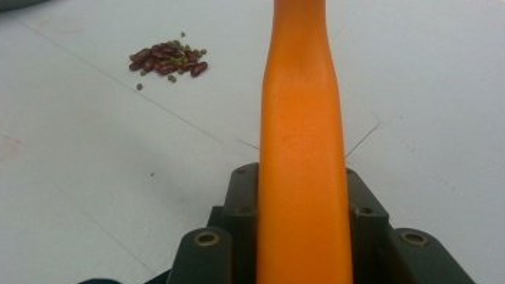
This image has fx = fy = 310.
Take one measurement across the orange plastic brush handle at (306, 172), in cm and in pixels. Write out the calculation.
Actual size: about 2.2 cm
Opposite edges: (260, 172), (345, 172)
Apparent size = 345 - 260 = 85 px
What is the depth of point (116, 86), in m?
0.258
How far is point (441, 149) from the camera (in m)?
0.212
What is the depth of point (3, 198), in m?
0.201
